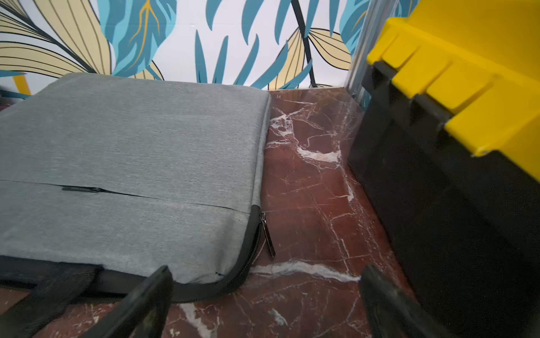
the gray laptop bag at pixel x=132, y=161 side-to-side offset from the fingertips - 15.9 centimetres left
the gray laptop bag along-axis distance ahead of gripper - 13.8 centimetres
